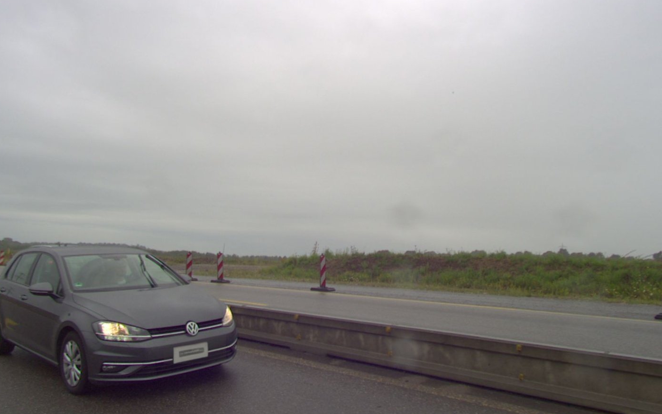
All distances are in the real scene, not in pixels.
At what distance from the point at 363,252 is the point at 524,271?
380 inches

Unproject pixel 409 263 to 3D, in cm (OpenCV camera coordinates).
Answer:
(398, 279, 2405)

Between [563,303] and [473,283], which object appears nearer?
[563,303]

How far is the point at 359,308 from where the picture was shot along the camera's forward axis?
11.1 m

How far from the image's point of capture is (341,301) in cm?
1259

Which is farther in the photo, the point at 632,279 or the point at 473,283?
the point at 473,283

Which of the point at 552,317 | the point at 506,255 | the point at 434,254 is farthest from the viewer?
the point at 434,254

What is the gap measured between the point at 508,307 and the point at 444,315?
266cm

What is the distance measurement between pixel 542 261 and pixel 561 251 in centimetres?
83

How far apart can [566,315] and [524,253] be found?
41.4 ft

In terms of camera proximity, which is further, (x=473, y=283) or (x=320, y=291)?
(x=473, y=283)

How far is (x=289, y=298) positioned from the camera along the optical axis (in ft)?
44.5

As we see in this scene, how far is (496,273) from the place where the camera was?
20.6m

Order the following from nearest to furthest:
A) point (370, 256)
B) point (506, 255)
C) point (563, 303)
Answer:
point (563, 303), point (506, 255), point (370, 256)

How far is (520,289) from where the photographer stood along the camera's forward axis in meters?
16.8

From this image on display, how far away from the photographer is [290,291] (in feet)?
52.7

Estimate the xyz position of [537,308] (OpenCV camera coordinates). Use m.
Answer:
(5.09, 2.43, 11.80)

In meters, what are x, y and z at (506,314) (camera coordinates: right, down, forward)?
(3.82, 2.29, 10.36)

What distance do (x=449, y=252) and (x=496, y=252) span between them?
224cm

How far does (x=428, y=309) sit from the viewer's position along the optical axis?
11157 mm

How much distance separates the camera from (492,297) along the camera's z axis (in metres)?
14.8

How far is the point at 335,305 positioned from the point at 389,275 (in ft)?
37.2

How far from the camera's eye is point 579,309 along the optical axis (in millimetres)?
11593
